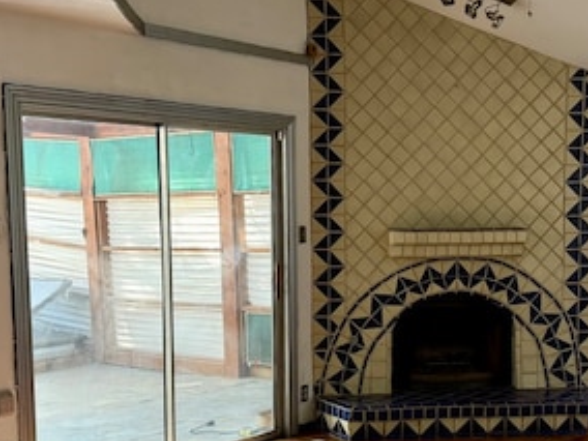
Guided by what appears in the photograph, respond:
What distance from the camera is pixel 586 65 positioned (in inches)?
215

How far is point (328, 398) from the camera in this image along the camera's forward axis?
17.7 ft

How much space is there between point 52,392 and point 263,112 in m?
1.95

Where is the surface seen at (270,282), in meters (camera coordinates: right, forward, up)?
(-0.14, 5.22, -0.38)

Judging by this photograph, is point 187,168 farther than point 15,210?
Yes

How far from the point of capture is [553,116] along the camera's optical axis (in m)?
5.57

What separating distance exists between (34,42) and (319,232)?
2.07m

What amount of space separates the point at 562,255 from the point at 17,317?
3416mm

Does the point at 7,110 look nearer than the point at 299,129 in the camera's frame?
Yes

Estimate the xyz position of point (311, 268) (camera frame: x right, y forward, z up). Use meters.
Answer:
(0.12, 5.41, -0.30)

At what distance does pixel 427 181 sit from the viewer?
5.54 metres

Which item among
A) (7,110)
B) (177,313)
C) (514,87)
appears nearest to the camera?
(7,110)

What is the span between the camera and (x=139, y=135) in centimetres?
460

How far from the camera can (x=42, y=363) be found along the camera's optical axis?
424 centimetres

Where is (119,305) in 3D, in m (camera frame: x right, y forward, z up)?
(-0.90, 4.57, -0.45)

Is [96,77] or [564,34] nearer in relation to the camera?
[96,77]

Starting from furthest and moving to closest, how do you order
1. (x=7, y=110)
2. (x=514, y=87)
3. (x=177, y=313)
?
(x=514, y=87), (x=177, y=313), (x=7, y=110)

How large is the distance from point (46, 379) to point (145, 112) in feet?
4.63

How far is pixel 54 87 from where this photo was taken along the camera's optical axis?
4.16 meters

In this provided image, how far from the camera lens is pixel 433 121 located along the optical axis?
553 cm

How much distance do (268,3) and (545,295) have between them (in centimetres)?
256

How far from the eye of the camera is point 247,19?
505cm

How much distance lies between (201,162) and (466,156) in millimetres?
1769
